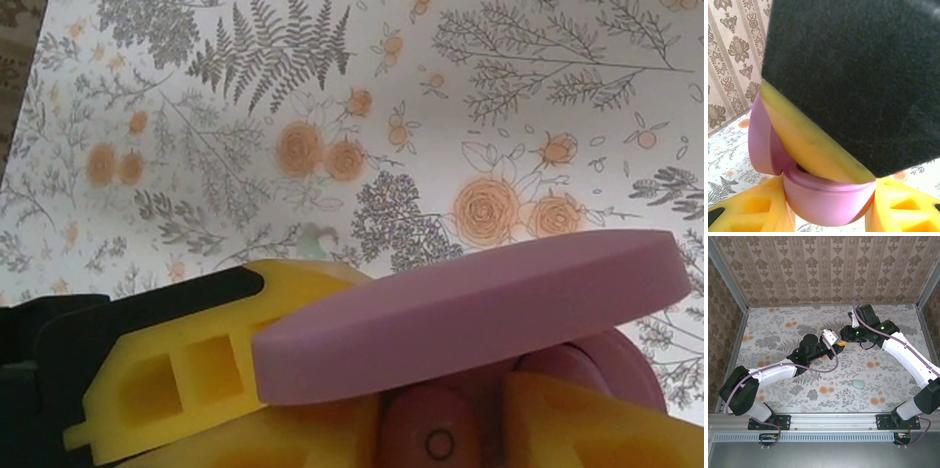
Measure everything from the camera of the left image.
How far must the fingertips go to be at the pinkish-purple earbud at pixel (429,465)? Around 1.3 cm.
